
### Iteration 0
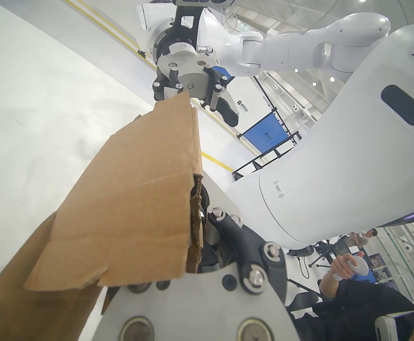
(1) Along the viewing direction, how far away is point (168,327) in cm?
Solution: around 4.5 cm
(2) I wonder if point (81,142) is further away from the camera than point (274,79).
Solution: no

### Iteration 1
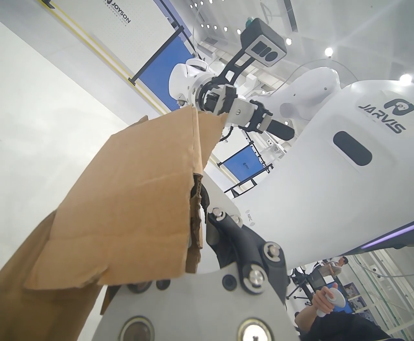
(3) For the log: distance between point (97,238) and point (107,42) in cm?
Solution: around 317.6 cm
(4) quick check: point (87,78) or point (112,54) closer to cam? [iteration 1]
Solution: point (87,78)

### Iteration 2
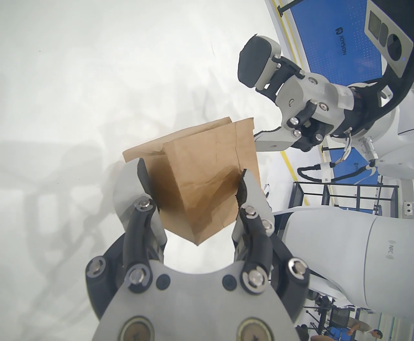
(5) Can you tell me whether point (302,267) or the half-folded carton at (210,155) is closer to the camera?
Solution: point (302,267)
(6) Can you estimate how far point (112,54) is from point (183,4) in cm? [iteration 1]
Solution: around 421.3 cm

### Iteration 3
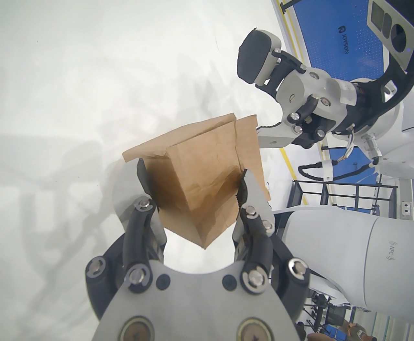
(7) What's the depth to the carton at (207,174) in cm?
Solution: around 10.8 cm
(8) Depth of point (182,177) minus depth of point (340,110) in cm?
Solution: around -4.9 cm
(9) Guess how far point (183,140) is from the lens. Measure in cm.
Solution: around 9.8 cm
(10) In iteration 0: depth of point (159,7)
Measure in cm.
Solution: around 23.4 cm

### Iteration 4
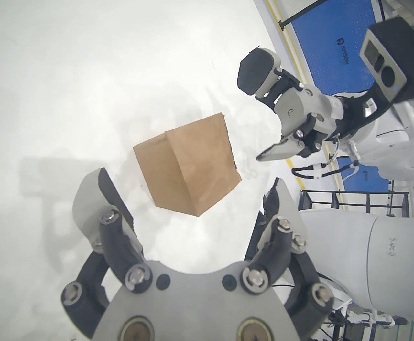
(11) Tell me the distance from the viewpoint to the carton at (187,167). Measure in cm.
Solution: around 13.4 cm

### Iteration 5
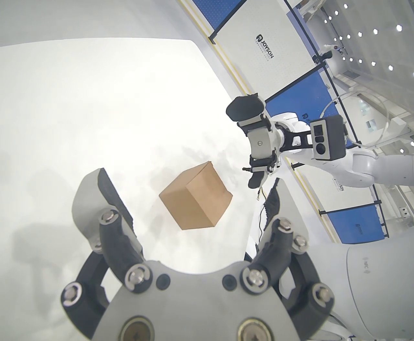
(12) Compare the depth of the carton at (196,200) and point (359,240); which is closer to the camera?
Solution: the carton at (196,200)
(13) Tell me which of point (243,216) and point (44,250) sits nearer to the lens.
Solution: point (44,250)
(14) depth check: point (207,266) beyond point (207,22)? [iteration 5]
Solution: no
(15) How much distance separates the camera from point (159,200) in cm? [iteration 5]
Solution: around 27.7 cm
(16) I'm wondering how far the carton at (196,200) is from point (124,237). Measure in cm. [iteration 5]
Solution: around 16.5 cm
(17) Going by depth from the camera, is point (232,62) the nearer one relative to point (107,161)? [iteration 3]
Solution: no
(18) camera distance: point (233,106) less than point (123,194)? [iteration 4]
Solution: no
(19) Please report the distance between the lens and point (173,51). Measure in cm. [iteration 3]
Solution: around 18.0 cm
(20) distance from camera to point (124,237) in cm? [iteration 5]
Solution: around 7.2 cm
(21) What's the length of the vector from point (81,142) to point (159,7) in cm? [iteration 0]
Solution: around 28.3 cm
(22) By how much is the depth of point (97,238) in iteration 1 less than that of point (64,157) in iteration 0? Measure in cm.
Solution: 19.9 cm
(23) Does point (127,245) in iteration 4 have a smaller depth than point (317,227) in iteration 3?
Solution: yes
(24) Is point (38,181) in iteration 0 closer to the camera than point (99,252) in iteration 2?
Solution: no
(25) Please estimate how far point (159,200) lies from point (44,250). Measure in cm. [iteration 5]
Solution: around 16.1 cm
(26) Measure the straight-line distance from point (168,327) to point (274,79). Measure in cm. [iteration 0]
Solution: around 565.4 cm
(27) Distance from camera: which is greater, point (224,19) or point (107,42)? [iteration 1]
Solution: point (224,19)
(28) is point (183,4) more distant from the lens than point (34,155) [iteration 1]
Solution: yes
